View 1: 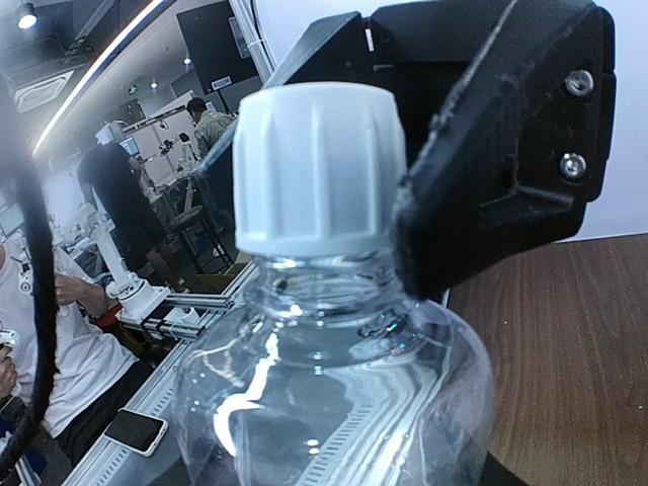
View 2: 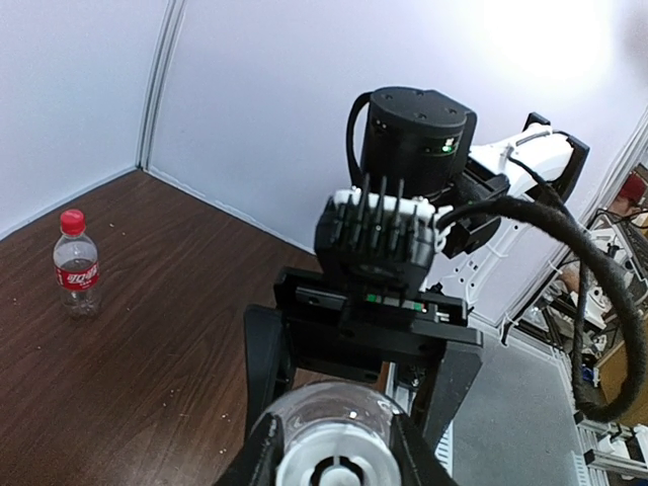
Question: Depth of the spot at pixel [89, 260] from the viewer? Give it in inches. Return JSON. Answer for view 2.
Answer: {"result_in": 13.7}

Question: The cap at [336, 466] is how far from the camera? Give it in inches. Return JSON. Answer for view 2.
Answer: {"result_in": 2.9}

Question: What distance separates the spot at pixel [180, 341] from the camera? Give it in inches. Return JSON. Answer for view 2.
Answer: {"result_in": 17.2}

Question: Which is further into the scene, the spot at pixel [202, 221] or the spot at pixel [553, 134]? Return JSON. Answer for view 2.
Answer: {"result": "spot at pixel [202, 221]"}

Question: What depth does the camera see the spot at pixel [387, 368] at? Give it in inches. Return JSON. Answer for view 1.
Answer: {"result_in": 2.5}

